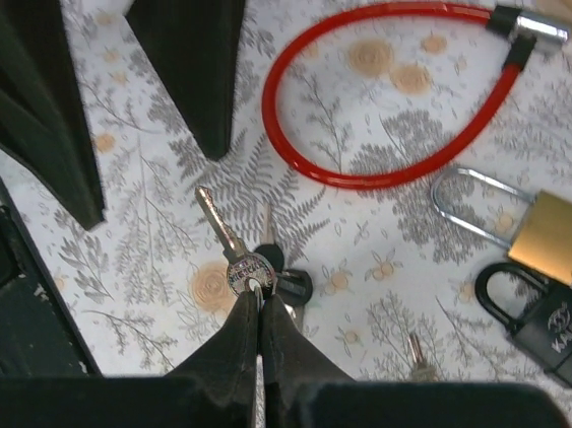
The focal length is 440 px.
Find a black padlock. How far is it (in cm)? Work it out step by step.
Location: (566, 332)
Opposite edges: (520, 348), (565, 285)
Span in the image = sqrt((565 - 520)^2 + (348 - 285)^2) = 77 px
Physical span ≈ 5.2 cm
Depth = focal length * physical span / span in the image = 440 * 5.2 / 77 = 29.7 cm
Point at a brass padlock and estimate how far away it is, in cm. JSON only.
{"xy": [552, 243], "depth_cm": 30.3}
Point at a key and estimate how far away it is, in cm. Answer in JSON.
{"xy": [249, 268], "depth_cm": 14.7}
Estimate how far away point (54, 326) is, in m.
0.364
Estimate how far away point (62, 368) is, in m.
0.354
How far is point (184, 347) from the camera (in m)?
0.344
